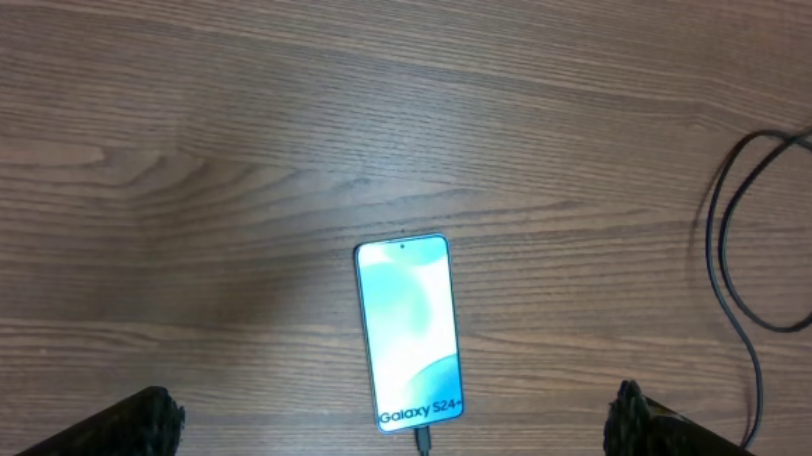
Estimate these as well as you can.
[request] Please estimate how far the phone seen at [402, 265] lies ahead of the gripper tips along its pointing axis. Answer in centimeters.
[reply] It's 24.9 centimeters.
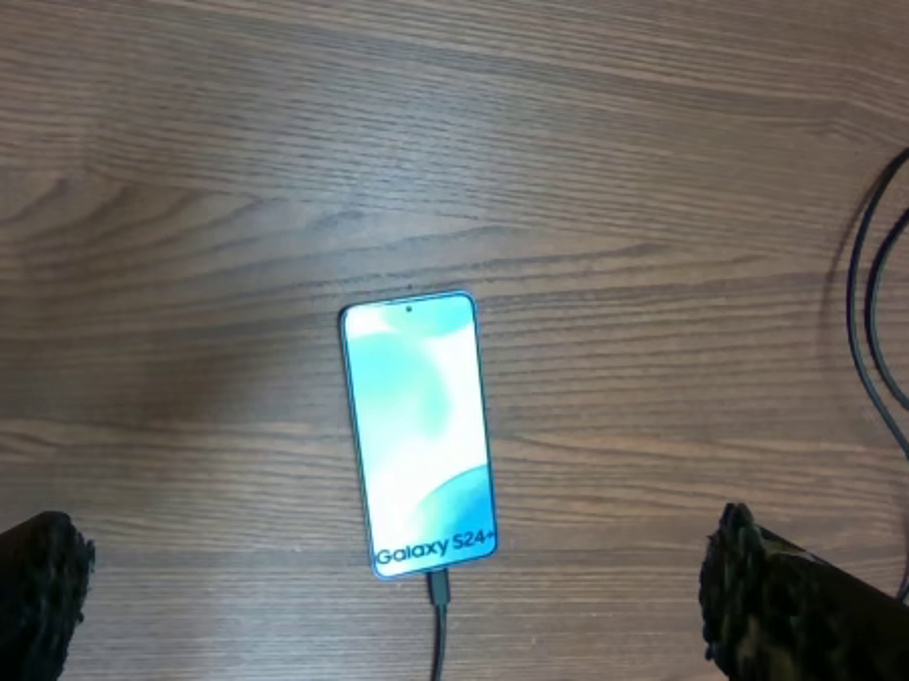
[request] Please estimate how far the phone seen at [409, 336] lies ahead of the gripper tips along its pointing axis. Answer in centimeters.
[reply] It's 24.9 centimeters.
